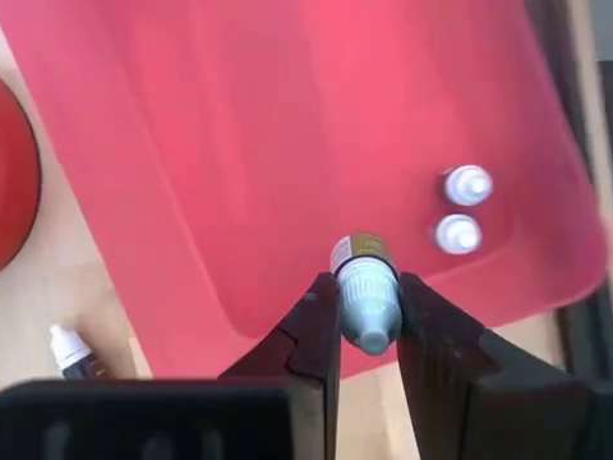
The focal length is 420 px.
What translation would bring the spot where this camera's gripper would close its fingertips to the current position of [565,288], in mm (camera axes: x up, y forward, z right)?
(-6, 64, 97)

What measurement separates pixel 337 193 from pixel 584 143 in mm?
121

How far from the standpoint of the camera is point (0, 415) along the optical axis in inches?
1.37

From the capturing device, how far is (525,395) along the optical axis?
4.6cm

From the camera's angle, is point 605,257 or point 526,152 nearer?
point 605,257

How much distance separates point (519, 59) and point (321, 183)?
4.69 inches

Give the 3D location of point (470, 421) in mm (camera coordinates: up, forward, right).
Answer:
(-27, 59, 24)

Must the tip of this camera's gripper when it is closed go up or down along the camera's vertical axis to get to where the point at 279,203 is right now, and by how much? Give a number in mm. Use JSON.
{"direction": "up", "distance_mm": 33}

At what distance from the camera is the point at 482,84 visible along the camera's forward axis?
214 mm

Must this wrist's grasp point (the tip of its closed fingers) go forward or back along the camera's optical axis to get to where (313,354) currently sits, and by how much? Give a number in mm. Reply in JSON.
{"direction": "back", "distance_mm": 45}

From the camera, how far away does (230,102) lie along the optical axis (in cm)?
23.1

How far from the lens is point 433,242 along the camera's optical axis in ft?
0.734

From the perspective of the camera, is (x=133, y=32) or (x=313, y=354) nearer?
(x=313, y=354)

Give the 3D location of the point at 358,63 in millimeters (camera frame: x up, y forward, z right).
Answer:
(89, 221, 28)

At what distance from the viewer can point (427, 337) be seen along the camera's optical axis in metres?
0.073

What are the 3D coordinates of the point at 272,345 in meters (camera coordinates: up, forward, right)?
(-0.018, 0.066, -0.005)

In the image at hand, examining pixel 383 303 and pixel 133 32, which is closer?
pixel 383 303

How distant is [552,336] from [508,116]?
0.393ft

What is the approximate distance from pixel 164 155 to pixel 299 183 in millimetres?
80

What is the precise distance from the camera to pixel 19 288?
25.9cm

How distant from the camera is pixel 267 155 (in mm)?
232

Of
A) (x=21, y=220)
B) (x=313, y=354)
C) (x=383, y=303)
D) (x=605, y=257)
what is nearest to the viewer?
(x=313, y=354)

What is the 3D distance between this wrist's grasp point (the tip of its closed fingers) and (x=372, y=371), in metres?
0.141

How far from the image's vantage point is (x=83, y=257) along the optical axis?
25.2cm

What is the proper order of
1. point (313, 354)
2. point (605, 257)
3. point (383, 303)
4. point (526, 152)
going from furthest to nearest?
point (526, 152) → point (605, 257) → point (383, 303) → point (313, 354)

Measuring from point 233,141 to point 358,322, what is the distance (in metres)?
0.166

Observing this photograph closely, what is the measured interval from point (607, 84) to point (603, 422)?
62.7 cm
